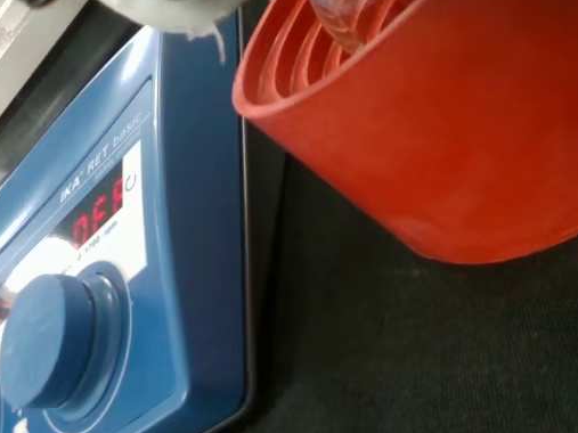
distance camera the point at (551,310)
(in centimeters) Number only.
11
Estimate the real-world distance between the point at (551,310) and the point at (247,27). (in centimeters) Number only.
16
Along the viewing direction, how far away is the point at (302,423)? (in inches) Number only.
6
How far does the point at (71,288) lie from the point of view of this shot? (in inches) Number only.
6
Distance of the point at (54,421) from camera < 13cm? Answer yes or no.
no
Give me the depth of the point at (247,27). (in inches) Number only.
9
